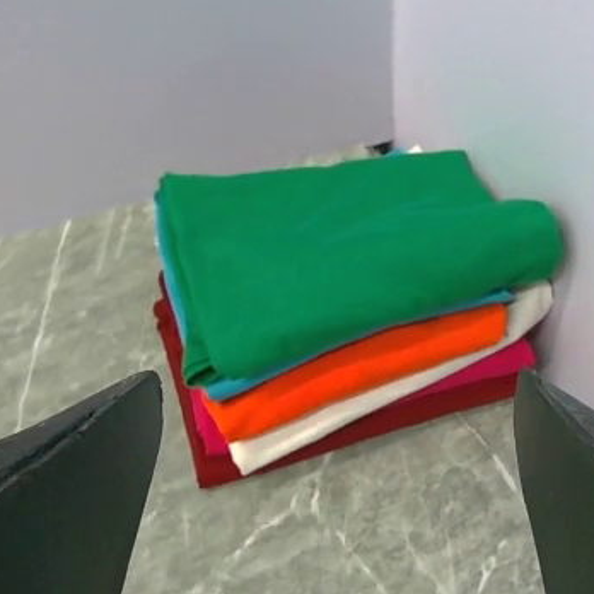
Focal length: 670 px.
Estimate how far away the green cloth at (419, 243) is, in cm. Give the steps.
Actual size ≈ 27.4 cm
Edge pixels: (175, 281), (558, 223)
Apparent size = √((558 − 175)² + (281 − 223)²) = 387 px
Distance = focal length × actual size ÷ apparent size = 670 × 27.4 ÷ 387 = 47.4 cm
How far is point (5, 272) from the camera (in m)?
0.646
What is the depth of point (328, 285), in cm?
44.3
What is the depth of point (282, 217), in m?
0.511
